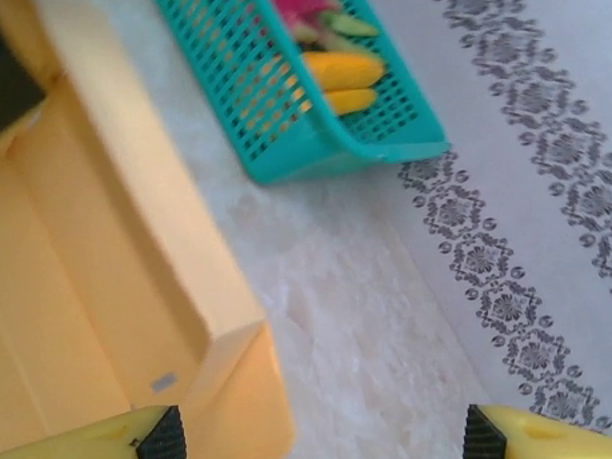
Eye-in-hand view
Is the box at pixel x=70, y=255 most distant from the right or left edge of the photo?
Right
Where should a highlight box go to cover the box at pixel x=70, y=255, right or left?
Left
